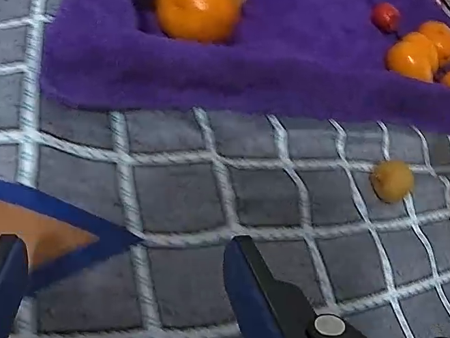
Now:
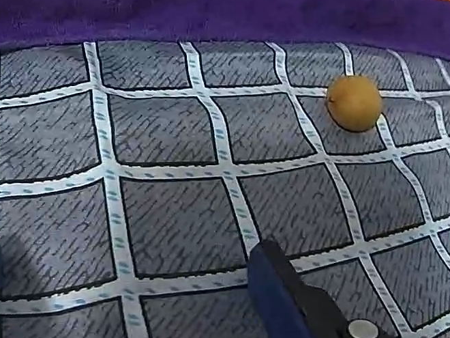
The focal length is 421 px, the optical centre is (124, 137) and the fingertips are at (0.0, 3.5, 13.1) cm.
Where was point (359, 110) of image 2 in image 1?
[396, 188]
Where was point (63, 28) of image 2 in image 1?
[181, 96]
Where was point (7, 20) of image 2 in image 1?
[135, 83]
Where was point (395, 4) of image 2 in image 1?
[427, 96]
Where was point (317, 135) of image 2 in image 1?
[363, 204]
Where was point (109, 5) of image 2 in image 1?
[225, 83]
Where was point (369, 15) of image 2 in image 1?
[406, 102]
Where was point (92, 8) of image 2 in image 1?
[211, 84]
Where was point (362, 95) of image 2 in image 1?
[399, 176]
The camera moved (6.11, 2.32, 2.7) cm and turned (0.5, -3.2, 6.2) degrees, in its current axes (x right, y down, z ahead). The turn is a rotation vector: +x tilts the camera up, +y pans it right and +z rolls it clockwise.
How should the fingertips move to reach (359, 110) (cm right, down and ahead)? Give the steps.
Match in image 1: (396, 188)
Lens distortion: too large to triangulate
Depth ≈ 15.3 cm
Right of the camera ≈ 9.6 cm
Down from the camera ≈ -1.1 cm
Offset = (right, down, depth) - fingertips = (9.6, -1.1, 15.3) - (0.0, 3.5, 13.1) = (9.6, -4.6, 2.2) cm
If I closed now, would that point be between the fingertips? no
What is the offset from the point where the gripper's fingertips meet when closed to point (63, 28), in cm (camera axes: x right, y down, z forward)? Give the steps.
Match in image 1: (181, 96)
Lens distortion: small
Corrected for the turn = (181, 96) rotated by (-0.5, 3.2, -6.2) degrees = (200, 92)
Parallax in x = 200 - 63 = 137 px
Pixels from centre = 200 - 124 = 76 px
Depth = (focal length * move right - pixels from centre * move ahead) / parallax = (421 * 6.11 - 76 * 2.7) / 137 = (2572.31 - 205.2) / 137 = 2367.11 / 137 = 17.3 cm
Right of the camera ≈ -2.6 cm
Down from the camera ≈ -4.6 cm
Offset = (right, down, depth) - fingertips = (-2.6, -4.6, 17.3) - (0.0, 3.5, 13.1) = (-2.6, -8.1, 4.2) cm
If I closed now, would that point be between the fingertips? no
